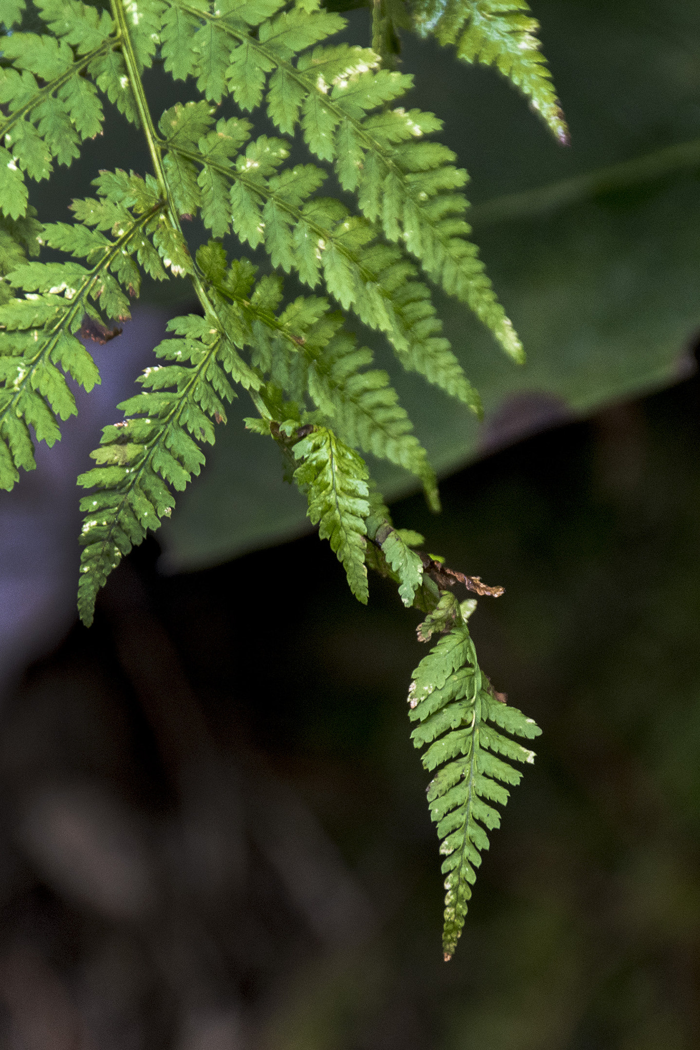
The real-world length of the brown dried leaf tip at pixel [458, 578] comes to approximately 16 mm.
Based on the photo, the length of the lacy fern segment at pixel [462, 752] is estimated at 63 mm.
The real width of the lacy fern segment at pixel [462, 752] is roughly 20 mm.
